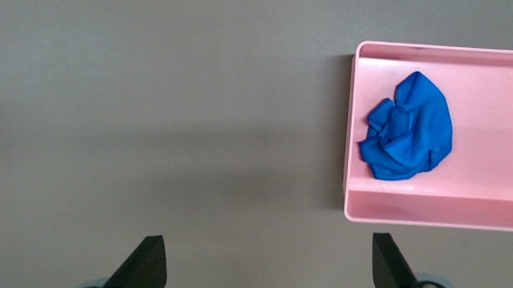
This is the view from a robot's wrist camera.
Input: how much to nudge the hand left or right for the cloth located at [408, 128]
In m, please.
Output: right: 0.189 m
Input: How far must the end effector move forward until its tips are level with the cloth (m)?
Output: 0.362 m
